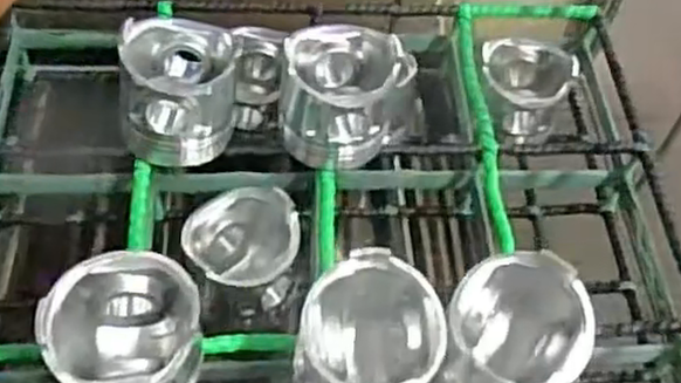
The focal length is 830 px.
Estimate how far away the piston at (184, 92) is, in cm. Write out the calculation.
Edges: (176, 17), (176, 168)
Actual size ~ 11.0 cm
Size in the image = 168 - 17 = 151 px
Distance from the camera = focal length * actual size / size in the image = 830 * 11.0 / 151 = 60.5 cm
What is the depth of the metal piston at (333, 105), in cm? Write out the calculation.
Edges: (340, 24), (340, 170)
Actual size ~ 10.9 cm
Size in the image = 170 - 24 = 146 px
Distance from the camera = focal length * actual size / size in the image = 830 * 10.9 / 146 = 62.0 cm
